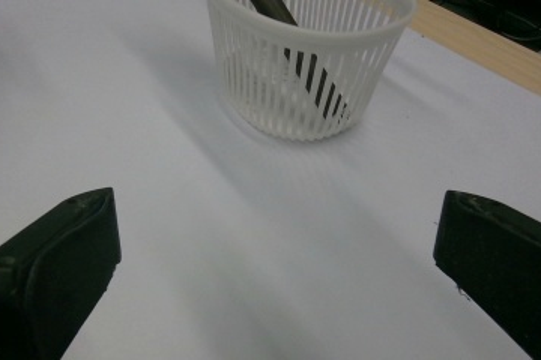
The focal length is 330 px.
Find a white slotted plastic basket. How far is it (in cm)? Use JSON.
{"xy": [299, 72], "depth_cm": 19.0}
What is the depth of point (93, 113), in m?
0.268
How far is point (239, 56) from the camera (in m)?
0.208
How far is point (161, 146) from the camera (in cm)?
24.6
